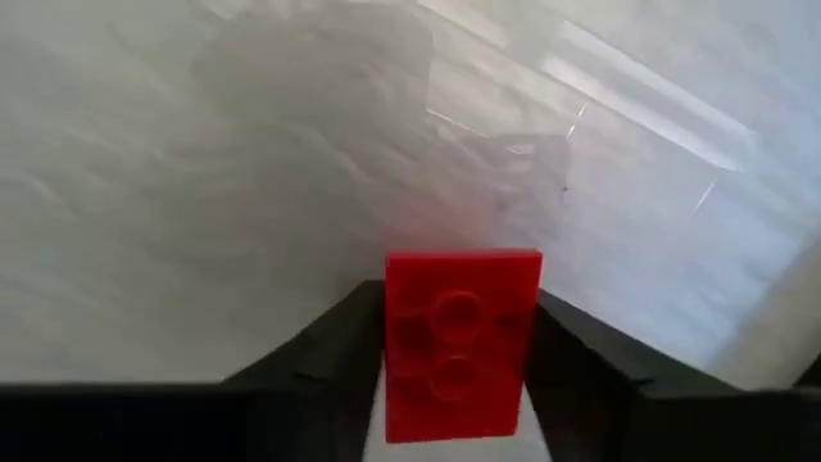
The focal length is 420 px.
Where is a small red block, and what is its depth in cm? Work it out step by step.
Location: (461, 336)
Edge pixels: (385, 346), (529, 346)
Span in the image = 529 − 385 = 144 px
Actual span ≈ 3.1 cm
Depth = focal length × actual span ÷ span in the image = 420 × 3.1 ÷ 144 = 9.0 cm
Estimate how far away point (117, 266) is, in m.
0.10
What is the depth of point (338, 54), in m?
0.09
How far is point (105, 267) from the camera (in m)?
0.10
